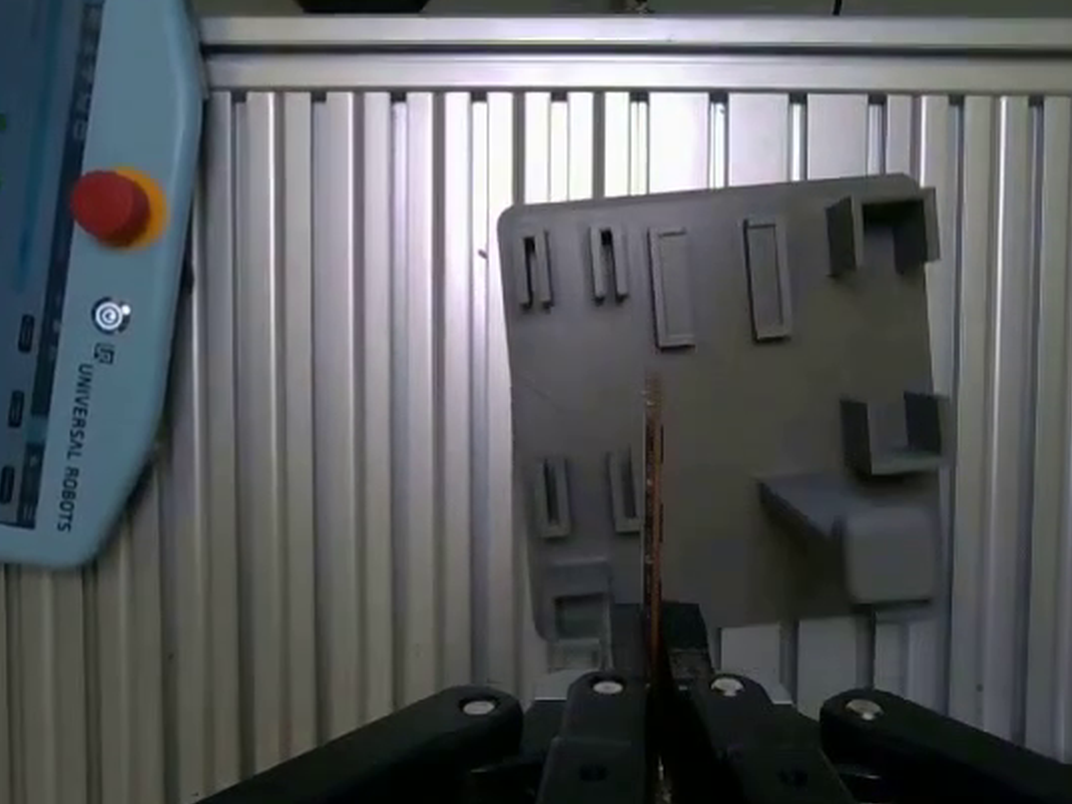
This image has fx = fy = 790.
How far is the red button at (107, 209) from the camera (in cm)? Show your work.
Physical span: about 2.8 cm
Edges: (92, 232), (128, 179)
Apparent span = sqrt((128 - 92)^2 + (232 - 179)^2) = 64 px
Distance = focal length * physical span / apparent span = 790 * 2.8 / 64 = 34.6 cm
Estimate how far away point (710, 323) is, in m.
0.386
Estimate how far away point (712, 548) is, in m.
0.392
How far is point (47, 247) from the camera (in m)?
0.363
